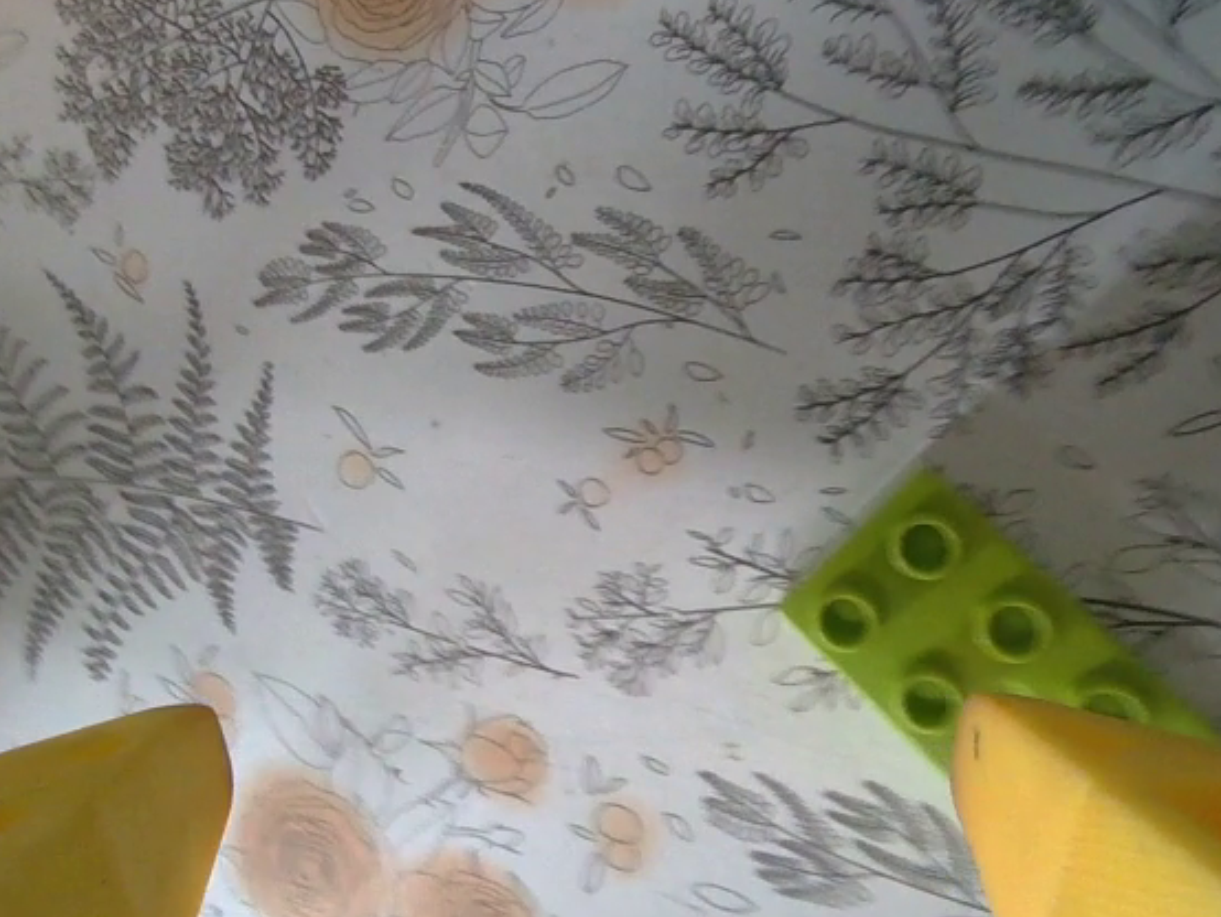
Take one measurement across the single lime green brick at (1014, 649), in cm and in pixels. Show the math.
Physical size ≈ 3.4 cm
Endpoints: (922, 748), (1068, 594)
Apparent size = sqrt((1068 - 922)^2 + (748 - 594)^2) = 212 px
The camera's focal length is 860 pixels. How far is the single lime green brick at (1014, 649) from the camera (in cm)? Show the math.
Depth = focal length * physical size / apparent size = 860 * 3.4 / 212 = 13.8 cm
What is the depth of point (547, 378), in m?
0.164
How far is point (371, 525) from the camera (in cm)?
17.9
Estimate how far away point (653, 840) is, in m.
0.163
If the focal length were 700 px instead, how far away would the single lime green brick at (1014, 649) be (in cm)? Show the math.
Depth = focal length * physical size / apparent size = 700 * 3.4 / 212 = 11.2 cm
